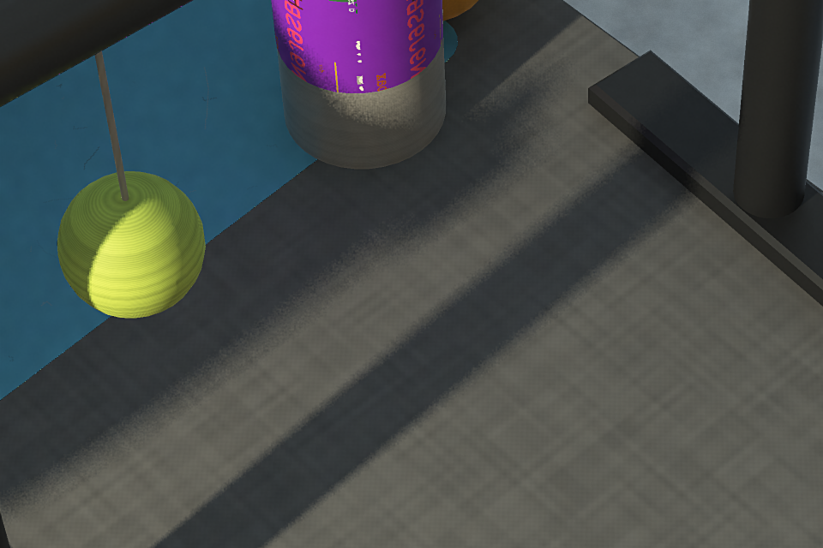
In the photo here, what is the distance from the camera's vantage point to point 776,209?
91.1 centimetres

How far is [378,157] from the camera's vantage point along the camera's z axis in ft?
3.110

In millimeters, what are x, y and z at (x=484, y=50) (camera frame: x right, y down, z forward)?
(28, -84, 988)

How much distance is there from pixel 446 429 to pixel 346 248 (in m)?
0.087

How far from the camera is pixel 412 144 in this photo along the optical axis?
37.41 inches

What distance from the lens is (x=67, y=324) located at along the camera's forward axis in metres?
0.911

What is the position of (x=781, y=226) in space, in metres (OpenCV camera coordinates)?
(0.128, -0.017, 0.912)

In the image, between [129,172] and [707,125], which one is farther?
[707,125]

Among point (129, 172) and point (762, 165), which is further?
point (762, 165)

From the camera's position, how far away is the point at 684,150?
93.6cm

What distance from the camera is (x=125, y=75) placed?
98.6cm

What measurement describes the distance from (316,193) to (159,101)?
0.249ft

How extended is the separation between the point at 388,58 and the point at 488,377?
0.117 m

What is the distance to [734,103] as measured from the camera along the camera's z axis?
2.213 m

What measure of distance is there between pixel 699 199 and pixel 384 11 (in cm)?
13.4

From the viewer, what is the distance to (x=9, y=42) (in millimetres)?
617

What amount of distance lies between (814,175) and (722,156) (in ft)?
4.087

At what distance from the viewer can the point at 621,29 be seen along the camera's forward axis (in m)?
2.273

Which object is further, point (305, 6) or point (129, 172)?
point (305, 6)

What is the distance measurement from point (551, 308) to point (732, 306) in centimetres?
6.2

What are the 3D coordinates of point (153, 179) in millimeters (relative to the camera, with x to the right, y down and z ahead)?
(-69, -25, 704)
